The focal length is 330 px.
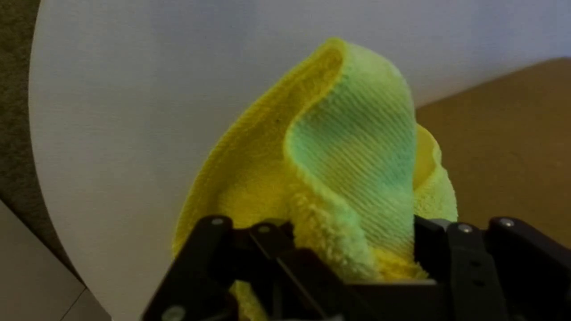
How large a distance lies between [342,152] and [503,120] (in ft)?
1.156

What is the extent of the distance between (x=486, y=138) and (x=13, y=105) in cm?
172.2

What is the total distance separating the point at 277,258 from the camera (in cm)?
10.0

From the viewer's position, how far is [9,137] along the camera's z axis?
57.60 inches

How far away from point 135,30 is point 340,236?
0.414 metres

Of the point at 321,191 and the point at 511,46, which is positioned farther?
the point at 511,46

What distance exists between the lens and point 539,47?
0.375m

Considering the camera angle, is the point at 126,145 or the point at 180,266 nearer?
the point at 180,266

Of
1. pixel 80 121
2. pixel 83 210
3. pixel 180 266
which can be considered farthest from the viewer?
pixel 83 210

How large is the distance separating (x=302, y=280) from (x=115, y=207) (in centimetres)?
56.3

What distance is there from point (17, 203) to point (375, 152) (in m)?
2.084

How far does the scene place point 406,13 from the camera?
1.218ft

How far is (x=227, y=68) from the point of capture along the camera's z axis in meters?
0.424

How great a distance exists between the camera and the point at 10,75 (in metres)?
1.318

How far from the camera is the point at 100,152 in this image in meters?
0.510

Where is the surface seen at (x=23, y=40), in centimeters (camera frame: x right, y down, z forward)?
(-99.8, -46.3, 124.0)

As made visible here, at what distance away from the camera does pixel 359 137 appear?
12.0cm

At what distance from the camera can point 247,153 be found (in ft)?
0.478

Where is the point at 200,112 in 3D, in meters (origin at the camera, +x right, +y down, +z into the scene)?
(-0.121, -0.070, 0.458)

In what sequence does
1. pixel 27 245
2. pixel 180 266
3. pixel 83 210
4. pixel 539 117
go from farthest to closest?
pixel 27 245 → pixel 83 210 → pixel 539 117 → pixel 180 266

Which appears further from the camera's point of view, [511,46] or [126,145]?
[126,145]

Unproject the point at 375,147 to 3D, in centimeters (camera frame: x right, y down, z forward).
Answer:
(3.2, -0.5, 12.0)

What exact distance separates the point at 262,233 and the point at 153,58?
0.386 meters
